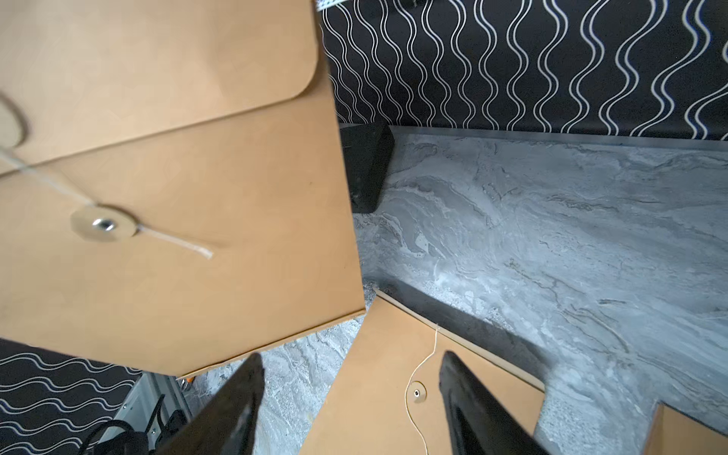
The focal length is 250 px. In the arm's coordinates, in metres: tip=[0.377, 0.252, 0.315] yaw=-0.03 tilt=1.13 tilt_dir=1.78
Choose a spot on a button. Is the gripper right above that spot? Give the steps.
Button: pixel (104, 225)
Spot straight below the gripper: (464, 401)
Error right in the image ≈ -0.120 m
Error up in the image ≈ 0.061 m
Image right, in the arm's axes = (cos(yaw), sin(yaw)) = (cos(-0.03), sin(-0.03)) = (1.000, -0.030)
Image up, in the arm's axes = (-sin(yaw), cos(yaw)) = (0.030, 1.000)
Move = error right × image right + error up × image up = -0.120 × (1.000, -0.030) + 0.061 × (0.030, 1.000) = (-0.118, 0.065) m
Goal = tip + move = (0.377, 0.252) + (-0.118, 0.065) = (0.259, 0.317) m
Length of the move = √((-0.118)² + 0.065²) = 0.135 m
Lined up (within 0.02 m)? 0.135 ≥ 0.02, so no
